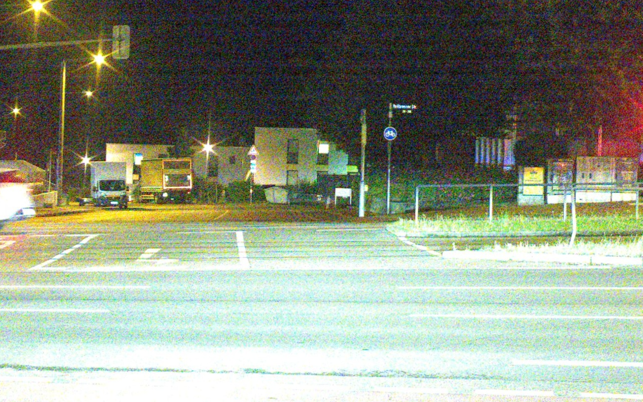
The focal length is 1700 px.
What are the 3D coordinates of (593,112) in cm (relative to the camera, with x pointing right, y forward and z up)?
(818, 5128, 265)

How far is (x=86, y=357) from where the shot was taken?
13.5m

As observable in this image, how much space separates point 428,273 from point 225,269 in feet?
9.47

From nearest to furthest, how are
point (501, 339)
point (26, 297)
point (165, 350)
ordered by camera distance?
point (165, 350)
point (501, 339)
point (26, 297)

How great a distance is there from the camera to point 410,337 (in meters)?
15.4

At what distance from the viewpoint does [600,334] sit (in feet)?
51.4

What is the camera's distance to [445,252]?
1088 inches

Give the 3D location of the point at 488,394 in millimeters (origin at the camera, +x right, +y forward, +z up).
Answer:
(1144, 11708, -1317)

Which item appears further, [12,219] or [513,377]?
[12,219]

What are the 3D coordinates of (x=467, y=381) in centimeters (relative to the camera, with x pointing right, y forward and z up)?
(108, 1256, -132)

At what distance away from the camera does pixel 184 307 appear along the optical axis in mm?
17880

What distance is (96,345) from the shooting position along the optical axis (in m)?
14.2

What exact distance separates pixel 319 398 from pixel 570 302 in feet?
26.2

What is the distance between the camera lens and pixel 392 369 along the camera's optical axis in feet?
42.8

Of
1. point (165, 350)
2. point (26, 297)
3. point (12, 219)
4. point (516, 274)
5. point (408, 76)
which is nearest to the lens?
point (165, 350)

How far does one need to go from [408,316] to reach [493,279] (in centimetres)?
474

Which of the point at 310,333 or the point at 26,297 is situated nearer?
the point at 310,333

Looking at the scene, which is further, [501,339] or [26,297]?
[26,297]

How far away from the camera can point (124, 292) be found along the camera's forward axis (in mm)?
19855

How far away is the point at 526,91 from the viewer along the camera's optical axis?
5369cm

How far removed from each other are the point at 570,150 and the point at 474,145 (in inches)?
413

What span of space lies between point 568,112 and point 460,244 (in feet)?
72.6

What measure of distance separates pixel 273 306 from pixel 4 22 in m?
52.3
